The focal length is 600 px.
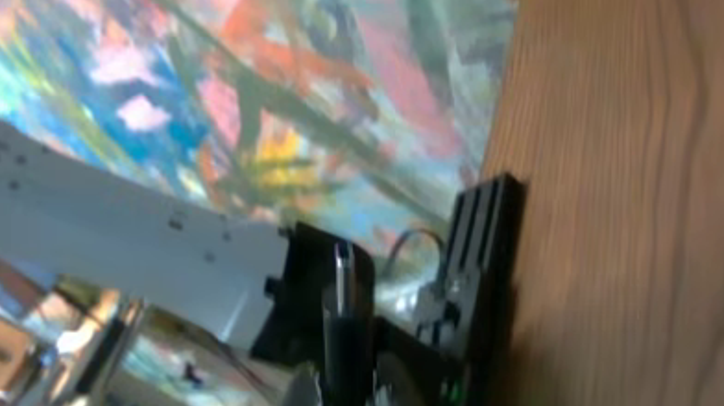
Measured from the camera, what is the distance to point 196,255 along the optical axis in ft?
1.083

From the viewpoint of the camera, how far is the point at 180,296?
0.329m

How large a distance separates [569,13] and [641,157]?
27.1 centimetres

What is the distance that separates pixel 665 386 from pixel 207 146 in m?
1.123

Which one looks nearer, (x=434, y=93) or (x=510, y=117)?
(x=510, y=117)

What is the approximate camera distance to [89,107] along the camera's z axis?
4.362 feet

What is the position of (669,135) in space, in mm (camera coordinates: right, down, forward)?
(210, -47, 420)

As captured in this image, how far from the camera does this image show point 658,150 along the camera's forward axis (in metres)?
0.423

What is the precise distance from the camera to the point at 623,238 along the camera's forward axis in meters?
0.400

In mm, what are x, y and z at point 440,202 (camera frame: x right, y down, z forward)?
(153, -3, 1192)

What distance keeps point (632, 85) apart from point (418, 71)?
50.1 centimetres

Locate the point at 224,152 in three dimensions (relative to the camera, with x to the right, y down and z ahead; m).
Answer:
(-0.301, -0.111, 1.295)

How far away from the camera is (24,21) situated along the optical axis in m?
1.161

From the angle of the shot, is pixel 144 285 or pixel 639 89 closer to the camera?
pixel 144 285

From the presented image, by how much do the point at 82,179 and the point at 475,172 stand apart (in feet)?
2.780

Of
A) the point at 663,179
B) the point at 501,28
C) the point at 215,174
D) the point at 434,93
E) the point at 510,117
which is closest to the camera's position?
the point at 663,179

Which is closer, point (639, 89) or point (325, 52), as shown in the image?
point (639, 89)

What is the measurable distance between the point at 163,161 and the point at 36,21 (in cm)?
40.7

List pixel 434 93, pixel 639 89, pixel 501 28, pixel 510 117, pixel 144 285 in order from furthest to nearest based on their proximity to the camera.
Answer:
pixel 434 93, pixel 501 28, pixel 510 117, pixel 639 89, pixel 144 285

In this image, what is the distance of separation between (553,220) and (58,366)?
1.821 meters

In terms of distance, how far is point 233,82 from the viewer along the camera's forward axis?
111.4cm

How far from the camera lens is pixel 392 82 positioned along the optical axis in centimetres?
99.1

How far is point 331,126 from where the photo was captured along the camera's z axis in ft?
3.677
